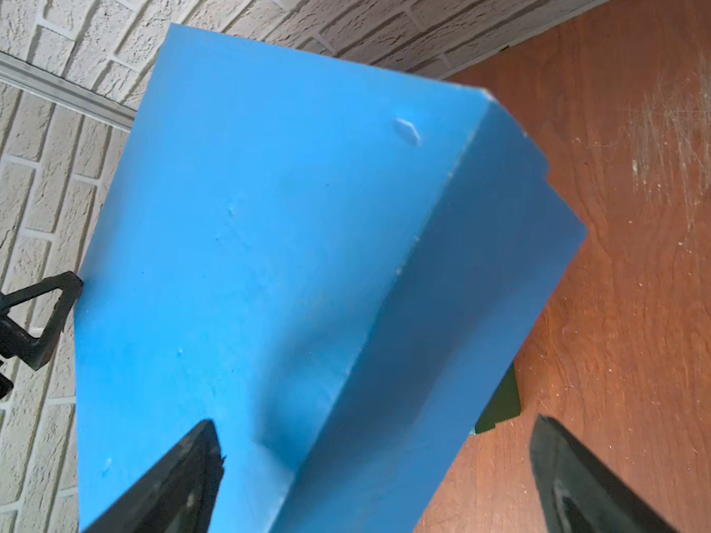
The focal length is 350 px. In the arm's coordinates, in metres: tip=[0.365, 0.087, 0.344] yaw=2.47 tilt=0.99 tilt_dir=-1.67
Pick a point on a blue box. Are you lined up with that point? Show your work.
Blue box: at (338, 238)
Spot straight below the gripper: (602, 385)
Gap right in the picture ≈ -0.004 m
Gap up in the picture ≈ 0.050 m
Picture right, in the arm's axes = (cos(yaw), sin(yaw)) = (cos(2.47), sin(2.47)) = (-0.783, 0.622)
Picture up, in the arm's axes = (-sin(yaw), cos(yaw)) = (-0.622, -0.783)
Move = gap right × picture right + gap up × picture up = -0.004 × (-0.783, 0.622) + 0.050 × (-0.622, -0.783) = (-0.028, -0.042) m
Goal = tip + move = (0.365, 0.087) + (-0.028, -0.042) = (0.337, 0.045) m
Length of the move = √((-0.028)² + (-0.042)²) = 0.050 m
Lined up (within 0.02 m)? 0.050 ≥ 0.02, so no
